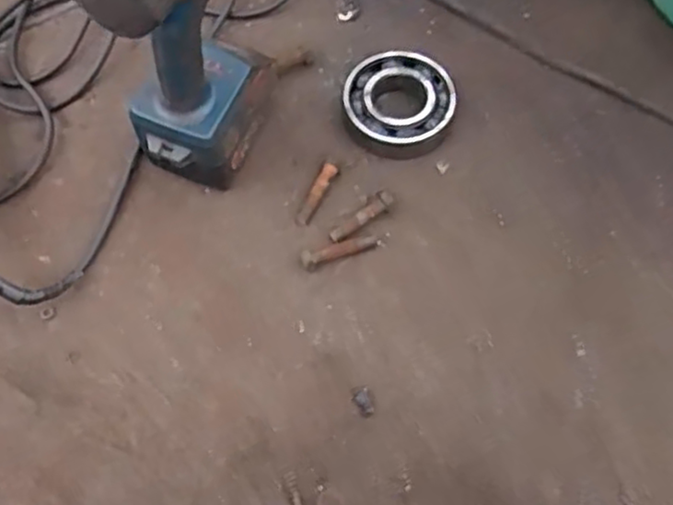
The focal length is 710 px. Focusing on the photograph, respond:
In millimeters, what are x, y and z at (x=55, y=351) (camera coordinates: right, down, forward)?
(-211, 74, 536)

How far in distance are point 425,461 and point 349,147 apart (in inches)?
10.43

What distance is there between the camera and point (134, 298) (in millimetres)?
554

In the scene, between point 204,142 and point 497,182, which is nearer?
point 204,142

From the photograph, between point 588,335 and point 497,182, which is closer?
point 588,335

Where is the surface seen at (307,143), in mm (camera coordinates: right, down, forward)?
(-26, -94, 618)

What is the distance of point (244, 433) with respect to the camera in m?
0.513

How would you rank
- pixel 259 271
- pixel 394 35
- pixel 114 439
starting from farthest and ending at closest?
pixel 394 35
pixel 259 271
pixel 114 439

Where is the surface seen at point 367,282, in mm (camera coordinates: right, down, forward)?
(25, 23, 560)

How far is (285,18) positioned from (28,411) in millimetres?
411

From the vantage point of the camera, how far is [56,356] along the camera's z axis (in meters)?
0.535

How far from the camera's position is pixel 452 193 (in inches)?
23.53

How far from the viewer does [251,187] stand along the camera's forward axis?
0.601 m

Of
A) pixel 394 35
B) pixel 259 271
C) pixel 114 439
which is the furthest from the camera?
pixel 394 35

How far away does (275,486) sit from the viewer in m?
0.501

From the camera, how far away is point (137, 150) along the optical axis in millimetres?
606

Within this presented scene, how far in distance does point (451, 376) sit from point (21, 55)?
48.6 cm

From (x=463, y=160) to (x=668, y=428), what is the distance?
0.261m

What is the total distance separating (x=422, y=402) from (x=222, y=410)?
146 millimetres

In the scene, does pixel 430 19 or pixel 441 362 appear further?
pixel 430 19

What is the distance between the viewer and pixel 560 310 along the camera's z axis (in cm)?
54.7

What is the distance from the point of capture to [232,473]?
0.503 meters

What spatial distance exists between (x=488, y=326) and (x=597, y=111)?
0.220 meters
